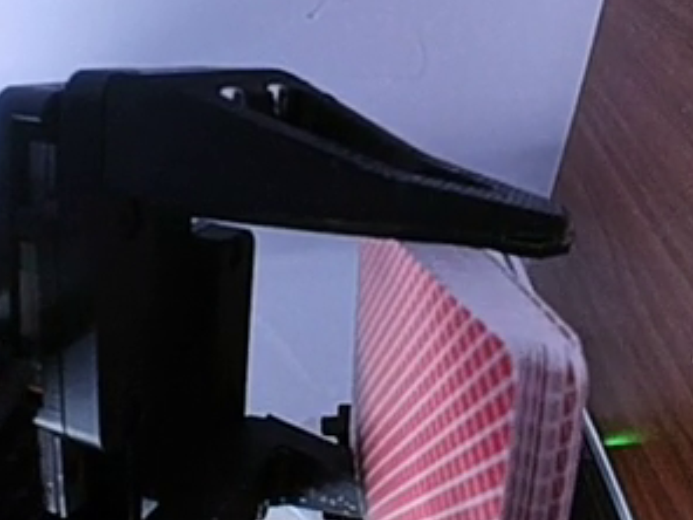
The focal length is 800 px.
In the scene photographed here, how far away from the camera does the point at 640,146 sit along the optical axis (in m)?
0.409

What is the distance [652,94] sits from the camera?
39.8cm

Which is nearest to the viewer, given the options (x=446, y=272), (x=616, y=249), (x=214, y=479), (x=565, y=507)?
(x=565, y=507)

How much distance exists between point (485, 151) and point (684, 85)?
0.729ft

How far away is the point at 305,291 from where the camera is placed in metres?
0.644

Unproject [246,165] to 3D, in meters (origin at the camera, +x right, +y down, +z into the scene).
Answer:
(-0.016, -0.015, 0.129)

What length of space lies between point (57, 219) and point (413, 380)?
68 mm

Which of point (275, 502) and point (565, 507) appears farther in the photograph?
point (275, 502)

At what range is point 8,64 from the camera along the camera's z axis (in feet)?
1.707

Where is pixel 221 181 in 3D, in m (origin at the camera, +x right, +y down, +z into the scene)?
(-0.021, -0.013, 0.130)

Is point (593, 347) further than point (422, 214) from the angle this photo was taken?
Yes

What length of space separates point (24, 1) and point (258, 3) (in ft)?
0.534

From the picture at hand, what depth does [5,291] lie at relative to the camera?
140 mm

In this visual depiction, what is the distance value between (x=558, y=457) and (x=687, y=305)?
304 mm

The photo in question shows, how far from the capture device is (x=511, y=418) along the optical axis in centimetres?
8.8

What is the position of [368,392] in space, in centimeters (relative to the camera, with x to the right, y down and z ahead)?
(0.5, 2.8, 16.5)

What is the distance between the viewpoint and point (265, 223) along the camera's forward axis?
0.130m

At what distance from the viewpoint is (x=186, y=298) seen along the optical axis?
0.169 metres

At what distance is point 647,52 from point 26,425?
1.266 feet

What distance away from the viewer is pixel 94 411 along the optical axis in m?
0.139

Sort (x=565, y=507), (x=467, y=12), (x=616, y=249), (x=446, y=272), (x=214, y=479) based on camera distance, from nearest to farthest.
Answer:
(x=565, y=507) < (x=446, y=272) < (x=214, y=479) < (x=616, y=249) < (x=467, y=12)

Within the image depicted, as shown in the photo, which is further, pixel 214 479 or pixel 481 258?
pixel 214 479

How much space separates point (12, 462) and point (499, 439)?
0.222 feet
